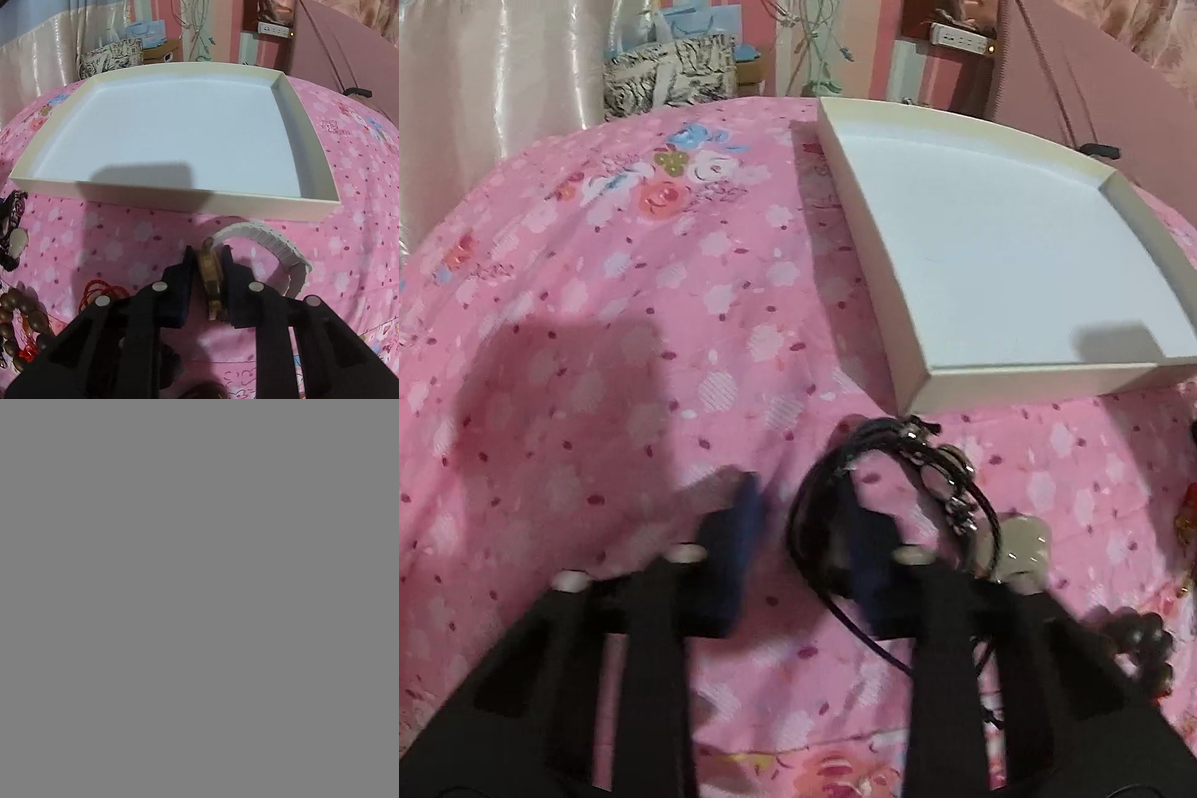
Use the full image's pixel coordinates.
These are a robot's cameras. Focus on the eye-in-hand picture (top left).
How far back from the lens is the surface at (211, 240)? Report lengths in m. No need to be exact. 0.11 m
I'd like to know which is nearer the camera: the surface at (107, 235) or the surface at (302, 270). the surface at (302, 270)
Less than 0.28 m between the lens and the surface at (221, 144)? yes
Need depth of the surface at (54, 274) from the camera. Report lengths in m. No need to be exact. 0.12 m
